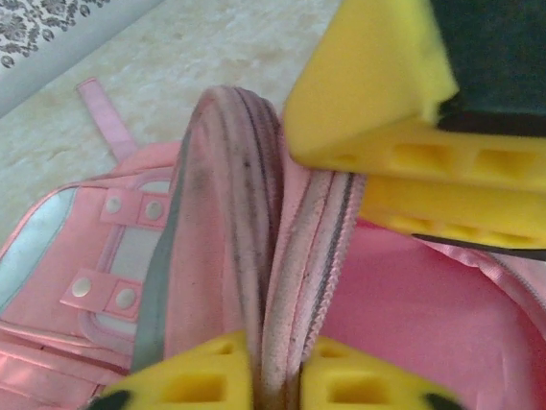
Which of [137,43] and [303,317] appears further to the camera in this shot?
[137,43]

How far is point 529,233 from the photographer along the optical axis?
0.09 metres

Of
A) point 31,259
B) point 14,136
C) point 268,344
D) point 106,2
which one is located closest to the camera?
point 268,344

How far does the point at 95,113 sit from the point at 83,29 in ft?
0.47

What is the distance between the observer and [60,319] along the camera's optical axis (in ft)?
0.77

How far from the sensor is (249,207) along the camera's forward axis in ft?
0.30

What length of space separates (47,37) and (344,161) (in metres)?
0.55

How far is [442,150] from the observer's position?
0.06m

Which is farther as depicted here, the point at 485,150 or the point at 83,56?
the point at 83,56

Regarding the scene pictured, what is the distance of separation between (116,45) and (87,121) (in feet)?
0.47

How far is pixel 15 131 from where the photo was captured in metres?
0.46

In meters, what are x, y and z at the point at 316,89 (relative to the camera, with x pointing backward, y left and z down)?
(-0.070, -0.008, -0.021)

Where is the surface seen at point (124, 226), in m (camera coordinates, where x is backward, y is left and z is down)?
(-0.259, 0.102, 0.015)

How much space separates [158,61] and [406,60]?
1.662 ft

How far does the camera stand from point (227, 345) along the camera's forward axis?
0.08 metres

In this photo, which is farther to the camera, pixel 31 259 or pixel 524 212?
pixel 31 259

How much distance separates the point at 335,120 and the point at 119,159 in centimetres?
39.4

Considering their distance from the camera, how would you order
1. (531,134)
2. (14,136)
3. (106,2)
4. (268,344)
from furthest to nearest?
1. (106,2)
2. (14,136)
3. (268,344)
4. (531,134)

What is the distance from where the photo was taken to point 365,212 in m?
0.10

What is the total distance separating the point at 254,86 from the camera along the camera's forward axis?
45.4 centimetres

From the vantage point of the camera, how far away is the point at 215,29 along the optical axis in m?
0.52

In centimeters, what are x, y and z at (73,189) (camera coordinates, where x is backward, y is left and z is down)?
(-29.3, 15.5, -1.2)

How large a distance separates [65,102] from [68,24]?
0.359ft
